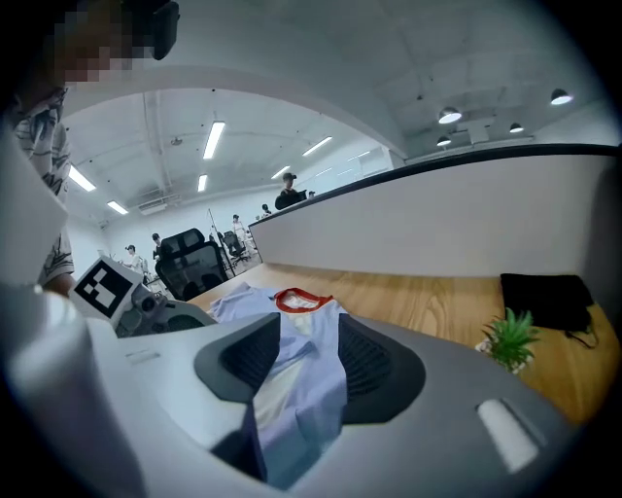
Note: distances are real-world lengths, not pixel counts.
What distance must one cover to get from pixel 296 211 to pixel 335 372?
47.6cm

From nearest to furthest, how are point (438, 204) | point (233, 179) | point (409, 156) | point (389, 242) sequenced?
point (438, 204) < point (389, 242) < point (409, 156) < point (233, 179)

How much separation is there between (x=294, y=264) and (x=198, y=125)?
4.00 metres

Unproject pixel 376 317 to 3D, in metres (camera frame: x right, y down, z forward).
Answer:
(0.123, 0.138, 0.244)

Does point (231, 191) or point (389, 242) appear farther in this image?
point (231, 191)

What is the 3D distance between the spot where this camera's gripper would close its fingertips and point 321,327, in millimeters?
181

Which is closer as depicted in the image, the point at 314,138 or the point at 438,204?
the point at 438,204

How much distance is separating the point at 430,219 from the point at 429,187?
2.62 inches

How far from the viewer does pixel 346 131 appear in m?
4.30

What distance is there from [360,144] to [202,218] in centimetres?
615.4

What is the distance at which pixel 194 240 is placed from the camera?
101.9 cm

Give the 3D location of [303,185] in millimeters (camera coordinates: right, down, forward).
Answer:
(-295, -2560, 6241)

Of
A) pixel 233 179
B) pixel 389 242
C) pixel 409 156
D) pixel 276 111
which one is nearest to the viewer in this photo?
pixel 389 242

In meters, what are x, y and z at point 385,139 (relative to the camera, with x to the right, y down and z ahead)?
(1.825, -2.530, 2.930)

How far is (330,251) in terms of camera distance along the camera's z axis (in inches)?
19.21

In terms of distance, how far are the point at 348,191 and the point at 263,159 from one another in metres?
6.18

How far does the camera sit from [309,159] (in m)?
5.70

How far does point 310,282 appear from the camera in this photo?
46.5 cm

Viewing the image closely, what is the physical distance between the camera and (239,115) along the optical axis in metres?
2.58

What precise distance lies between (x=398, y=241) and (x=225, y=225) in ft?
20.05

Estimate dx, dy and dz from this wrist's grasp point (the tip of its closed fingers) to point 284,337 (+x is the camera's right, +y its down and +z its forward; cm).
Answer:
(-4.2, 12.5, 14.1)

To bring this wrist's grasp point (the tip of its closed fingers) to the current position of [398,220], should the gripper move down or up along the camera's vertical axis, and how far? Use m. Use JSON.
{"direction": "up", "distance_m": 0.106}

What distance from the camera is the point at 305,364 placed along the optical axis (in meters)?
0.18

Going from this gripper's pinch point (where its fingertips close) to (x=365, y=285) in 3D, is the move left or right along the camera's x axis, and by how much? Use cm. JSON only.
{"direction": "right", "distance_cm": 14.9}

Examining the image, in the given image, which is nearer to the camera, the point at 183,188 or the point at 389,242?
the point at 389,242

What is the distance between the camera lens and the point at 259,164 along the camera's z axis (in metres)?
5.60

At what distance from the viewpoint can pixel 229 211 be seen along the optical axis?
544.9 centimetres
